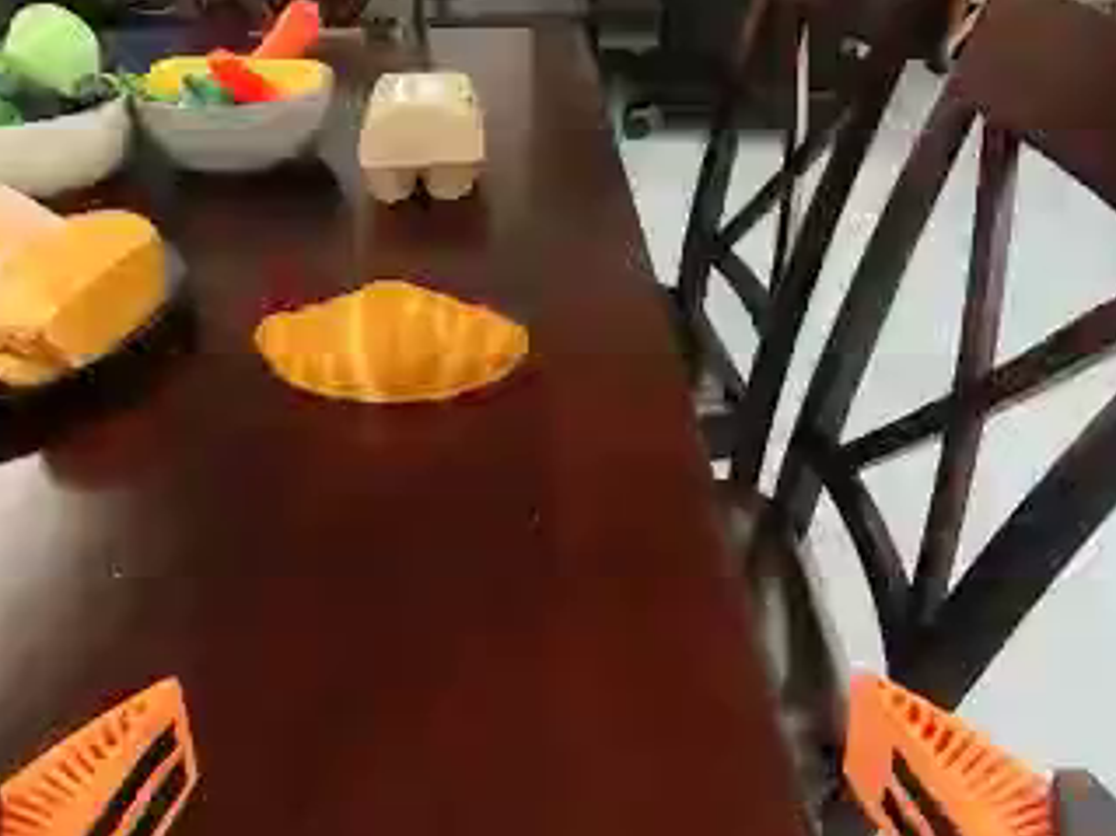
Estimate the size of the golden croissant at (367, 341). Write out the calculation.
True size: about 14.5 cm
Edge pixels: (257, 341), (526, 341)
Apparent size = 526 - 257 = 269 px
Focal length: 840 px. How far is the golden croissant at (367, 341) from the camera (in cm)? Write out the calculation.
Depth = focal length * true size / apparent size = 840 * 14.5 / 269 = 45.3 cm
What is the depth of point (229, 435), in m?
0.425
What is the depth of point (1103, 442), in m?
0.425
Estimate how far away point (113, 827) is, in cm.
14.8
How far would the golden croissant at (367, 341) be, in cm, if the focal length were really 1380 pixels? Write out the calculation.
Depth = focal length * true size / apparent size = 1380 * 14.5 / 269 = 74.4 cm
